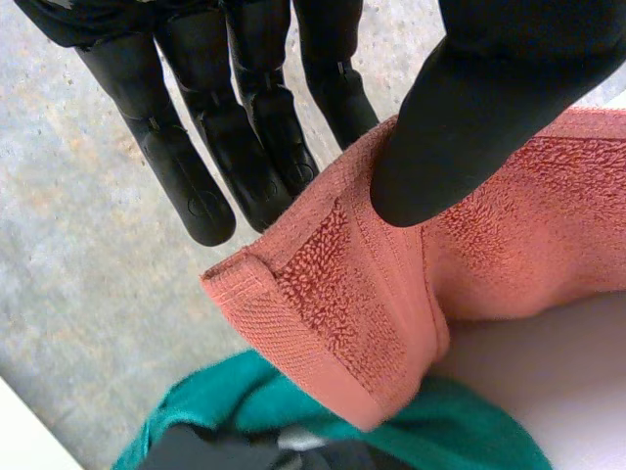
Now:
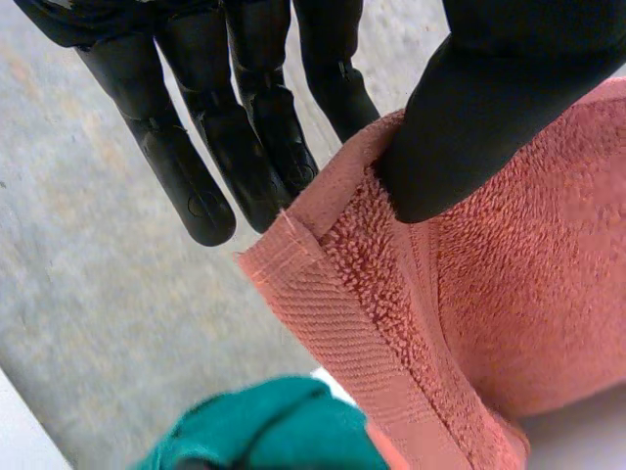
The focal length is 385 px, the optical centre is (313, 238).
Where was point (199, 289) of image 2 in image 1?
[180, 271]
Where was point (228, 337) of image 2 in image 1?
[213, 316]
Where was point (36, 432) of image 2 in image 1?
[32, 423]
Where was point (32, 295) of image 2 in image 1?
[14, 290]
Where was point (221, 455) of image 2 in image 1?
[206, 418]
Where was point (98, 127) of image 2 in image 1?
[63, 119]
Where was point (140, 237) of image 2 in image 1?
[116, 225]
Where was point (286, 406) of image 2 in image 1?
[268, 371]
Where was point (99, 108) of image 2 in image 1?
[62, 100]
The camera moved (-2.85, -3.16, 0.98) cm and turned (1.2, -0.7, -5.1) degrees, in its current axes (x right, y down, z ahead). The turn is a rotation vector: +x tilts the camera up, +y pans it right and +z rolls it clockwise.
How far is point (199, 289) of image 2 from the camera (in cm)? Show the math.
Match in image 1: (180, 271)
Lens distortion: small
Corrected for the turn = (180, 271) rotated by (-1.2, 0.7, 5.1) degrees = (182, 267)
Shift in y = 267 - 289 = -22 px
Pixels from centre = 267 - 238 = 29 px
Depth = (focal length · move down - pixels from centre · move ahead) / shift = (385 · (-3.16) - 29 · 0.98) / (-22) = (-1216.6 - 28.42) / (-22) = -1245.02 / (-22) = 56.6 cm
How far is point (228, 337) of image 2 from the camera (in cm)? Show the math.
Match in image 1: (213, 316)
Lens distortion: small
Corrected for the turn = (213, 316) rotated by (-1.2, 0.7, 5.1) degrees = (211, 315)
Shift in y = 315 - 337 = -22 px
Pixels from centre = 315 - 238 = 77 px
Depth = (focal length · move down - pixels from centre · move ahead) / shift = (385 · (-3.16) - 77 · 0.98) / (-22) = (-1216.6 - 75.46) / (-22) = -1292.06 / (-22) = 58.7 cm
